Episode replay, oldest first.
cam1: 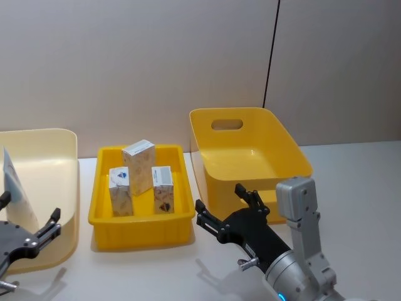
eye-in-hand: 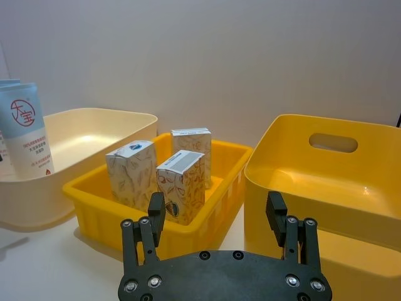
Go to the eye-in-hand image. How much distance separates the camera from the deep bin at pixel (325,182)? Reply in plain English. Estimated at 17.8 inches.
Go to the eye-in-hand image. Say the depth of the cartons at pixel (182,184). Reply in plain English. The depth is 10.5 inches.
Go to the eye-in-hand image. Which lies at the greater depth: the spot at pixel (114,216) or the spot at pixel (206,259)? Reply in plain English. The spot at pixel (114,216), by depth.
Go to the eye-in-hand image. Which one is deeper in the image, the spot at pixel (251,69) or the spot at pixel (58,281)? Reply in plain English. It's the spot at pixel (251,69).
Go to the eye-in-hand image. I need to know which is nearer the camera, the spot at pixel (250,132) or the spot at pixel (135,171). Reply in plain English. The spot at pixel (135,171), by the look of it.
